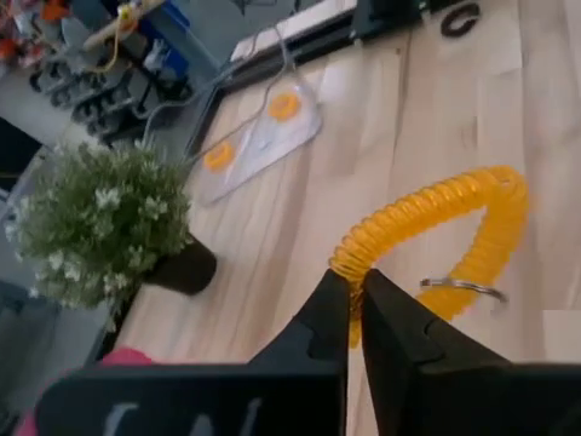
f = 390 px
Give me the range from the camera to the spot at (39, 334). I need it in centimetres. Just the number. -> 250.7
Is the spot at (17, 57) further back in the scene than the spot at (282, 378)? -> yep
What's farther from the viewpoint: the spot at (59, 171) or the spot at (179, 264)? -> spot at (179, 264)
Tell me how far into the scene the spot at (95, 107) sits, measured from the camera. I need it in centimetres. Just the number. -> 312.9
Please give distance of the spot at (17, 57) from the spot at (59, 171). I need it in centimetres. Just the number. -> 337.7
What is the depth value of the spot at (236, 290)? I need it in centimetres. Just the number. -> 47.6
